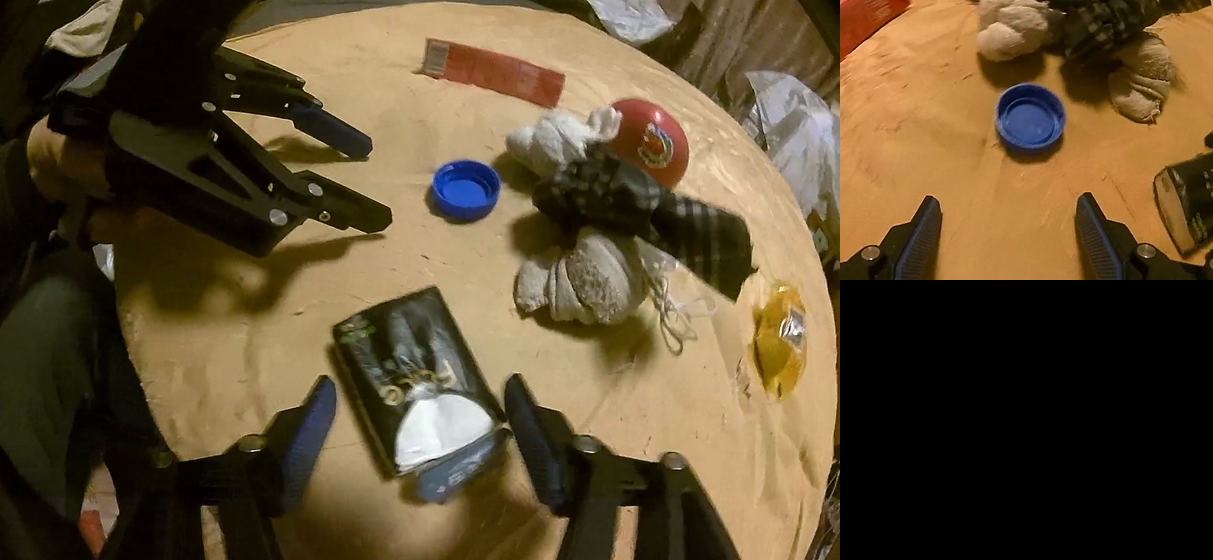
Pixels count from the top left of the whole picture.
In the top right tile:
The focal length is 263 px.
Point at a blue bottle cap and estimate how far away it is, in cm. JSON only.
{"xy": [1030, 122], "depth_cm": 14.3}
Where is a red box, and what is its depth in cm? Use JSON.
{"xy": [840, 29], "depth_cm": 15.3}
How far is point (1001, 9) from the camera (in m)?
0.15
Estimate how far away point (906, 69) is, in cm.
16.3
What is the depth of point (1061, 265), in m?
0.10
